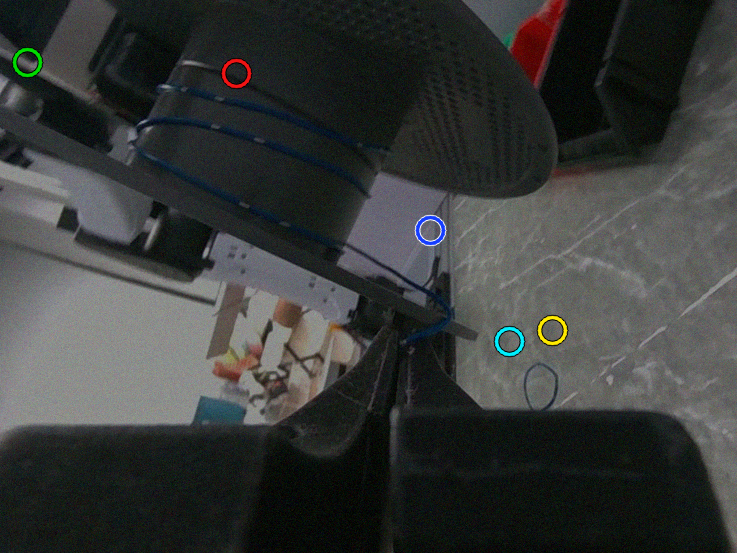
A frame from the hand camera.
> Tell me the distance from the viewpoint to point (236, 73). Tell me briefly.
It's roughly 16.2 centimetres from the lens.
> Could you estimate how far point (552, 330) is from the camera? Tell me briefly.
I'd say 46.4 centimetres.
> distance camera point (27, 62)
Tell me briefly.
Depth: 22.9 centimetres.
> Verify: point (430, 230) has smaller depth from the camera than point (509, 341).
no
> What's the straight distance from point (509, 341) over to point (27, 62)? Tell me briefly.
The distance is about 46.2 centimetres.
